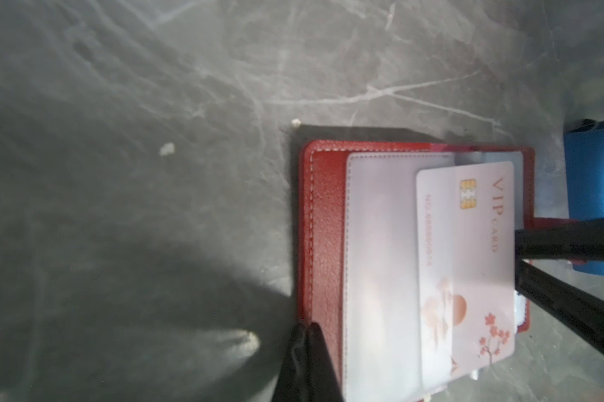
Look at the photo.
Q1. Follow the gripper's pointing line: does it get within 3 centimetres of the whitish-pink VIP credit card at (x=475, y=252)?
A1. nope

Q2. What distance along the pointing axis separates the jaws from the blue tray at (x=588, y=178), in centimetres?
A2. About 11.2 centimetres along the axis.

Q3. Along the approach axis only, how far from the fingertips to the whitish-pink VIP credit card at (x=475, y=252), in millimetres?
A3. Estimated 32 millimetres.

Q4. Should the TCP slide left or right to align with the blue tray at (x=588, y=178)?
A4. From what I can see, right.

